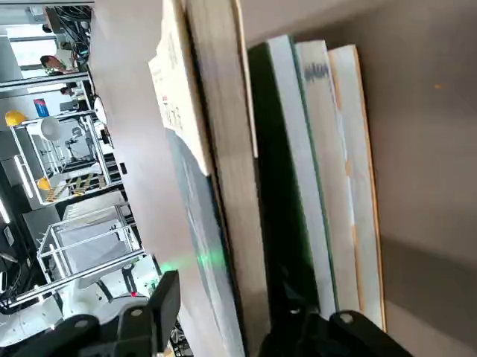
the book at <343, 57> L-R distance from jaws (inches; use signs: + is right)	2.0
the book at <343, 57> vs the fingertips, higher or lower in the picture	higher
